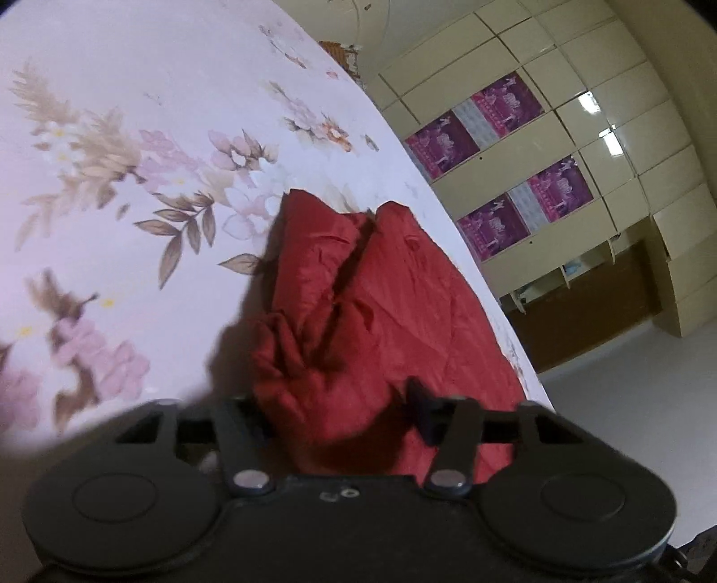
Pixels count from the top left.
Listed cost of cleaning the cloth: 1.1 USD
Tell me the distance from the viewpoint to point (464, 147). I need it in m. 2.24 m.
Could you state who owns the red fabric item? The photo cannot show its owner.
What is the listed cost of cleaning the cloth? 1.1 USD
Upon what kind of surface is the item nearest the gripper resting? It is resting on a pale surface with a printed pattern of flowers and leaves.
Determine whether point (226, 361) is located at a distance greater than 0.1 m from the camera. Yes.
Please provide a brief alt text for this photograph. A crumpled red fabric item lies in front of a black gripper in an indoor room.
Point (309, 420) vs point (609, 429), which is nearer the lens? Point (309, 420).
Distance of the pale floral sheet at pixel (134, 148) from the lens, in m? 0.13 m.
